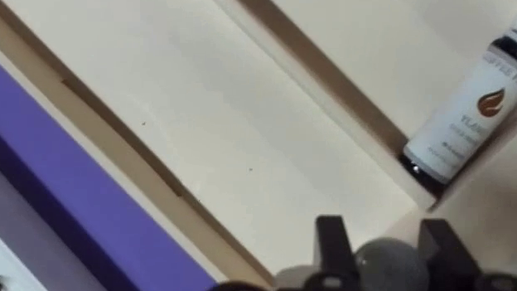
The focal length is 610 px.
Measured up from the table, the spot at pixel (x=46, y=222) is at 0.000 m.
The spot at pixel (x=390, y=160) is 0.023 m above the table.
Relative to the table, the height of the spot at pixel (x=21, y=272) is 0.038 m.
